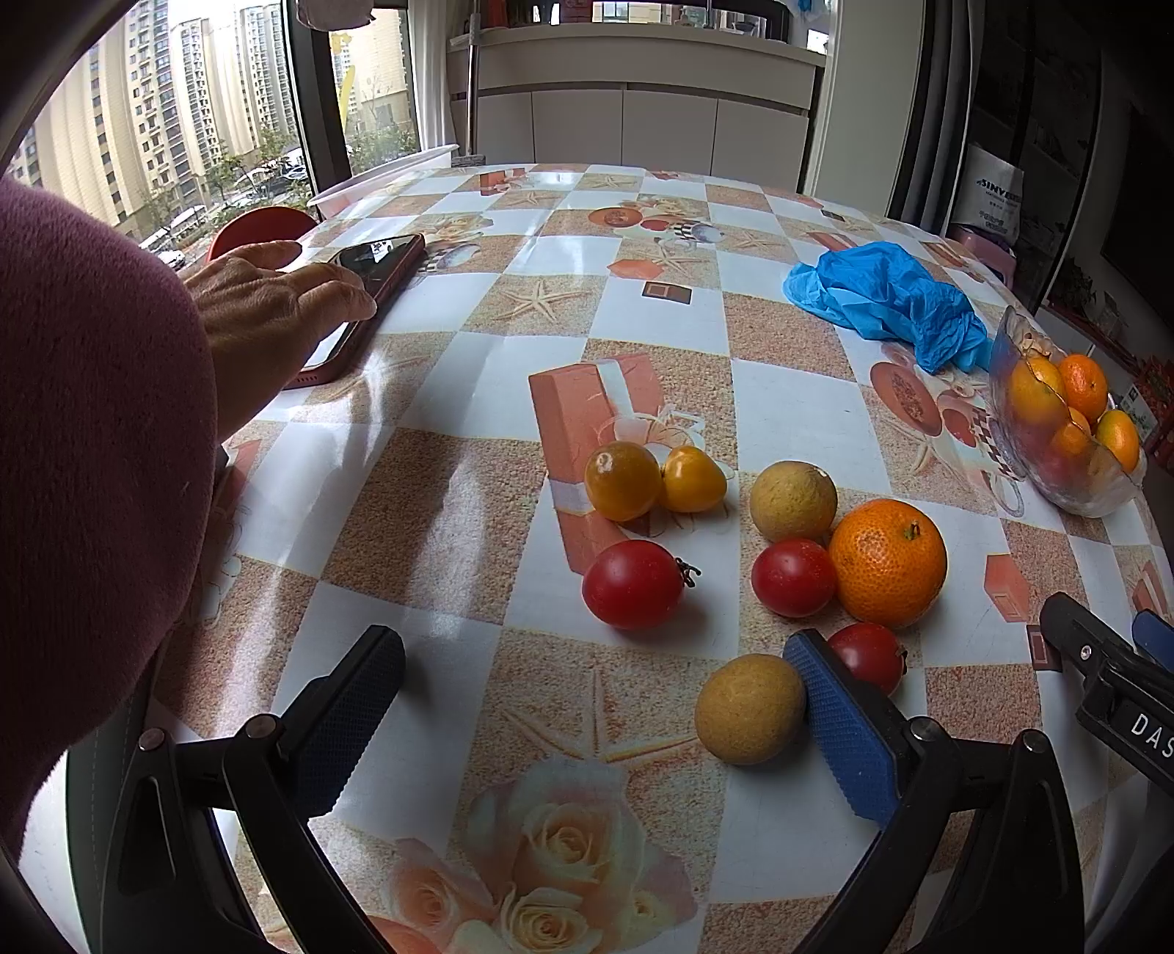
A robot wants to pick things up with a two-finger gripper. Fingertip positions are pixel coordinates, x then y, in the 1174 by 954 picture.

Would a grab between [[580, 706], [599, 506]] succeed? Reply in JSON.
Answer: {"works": false, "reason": "blocked"}

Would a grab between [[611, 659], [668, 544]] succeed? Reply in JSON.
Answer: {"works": true}

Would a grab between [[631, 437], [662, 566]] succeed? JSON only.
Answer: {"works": false, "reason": "blocked"}

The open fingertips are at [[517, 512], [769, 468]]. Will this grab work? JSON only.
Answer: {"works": true}

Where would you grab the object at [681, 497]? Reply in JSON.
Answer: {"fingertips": [[558, 500], [741, 484]]}

